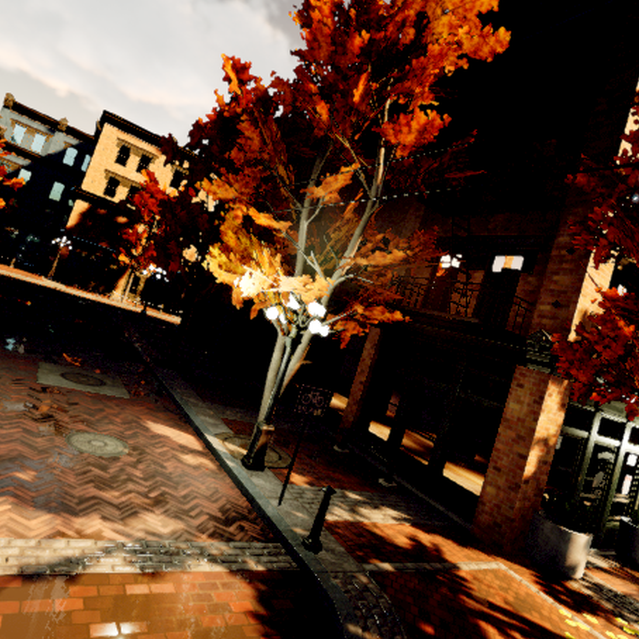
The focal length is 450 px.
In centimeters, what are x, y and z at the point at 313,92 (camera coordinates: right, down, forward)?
(-13, -488, 927)

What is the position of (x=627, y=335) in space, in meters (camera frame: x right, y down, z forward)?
(4.21, 0.19, 6.18)

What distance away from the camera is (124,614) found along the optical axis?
4.43 meters

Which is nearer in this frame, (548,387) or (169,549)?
(169,549)

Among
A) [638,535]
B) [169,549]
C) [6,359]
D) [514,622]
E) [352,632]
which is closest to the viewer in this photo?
[352,632]

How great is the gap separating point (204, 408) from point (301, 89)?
329 inches

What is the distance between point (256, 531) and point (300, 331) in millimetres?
3647

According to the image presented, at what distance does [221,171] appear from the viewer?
989cm

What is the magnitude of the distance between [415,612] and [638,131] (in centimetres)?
703

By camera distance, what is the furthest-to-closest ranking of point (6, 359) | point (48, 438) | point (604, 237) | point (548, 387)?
point (6, 359), point (548, 387), point (48, 438), point (604, 237)

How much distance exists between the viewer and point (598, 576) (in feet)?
30.7

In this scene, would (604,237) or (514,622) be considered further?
(604,237)

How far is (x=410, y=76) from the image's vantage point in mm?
6981

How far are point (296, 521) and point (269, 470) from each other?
1.96m

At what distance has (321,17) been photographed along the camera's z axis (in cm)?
830

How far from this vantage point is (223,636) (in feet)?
15.0

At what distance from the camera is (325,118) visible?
9.43 metres

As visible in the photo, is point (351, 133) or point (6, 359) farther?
point (6, 359)

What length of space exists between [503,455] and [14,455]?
8503 mm

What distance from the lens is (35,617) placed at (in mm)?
4074

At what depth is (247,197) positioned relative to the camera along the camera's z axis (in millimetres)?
11020

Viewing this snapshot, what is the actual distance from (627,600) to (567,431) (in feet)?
9.75

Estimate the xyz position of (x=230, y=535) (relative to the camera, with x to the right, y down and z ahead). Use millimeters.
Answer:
(-1241, 2964, 6491)
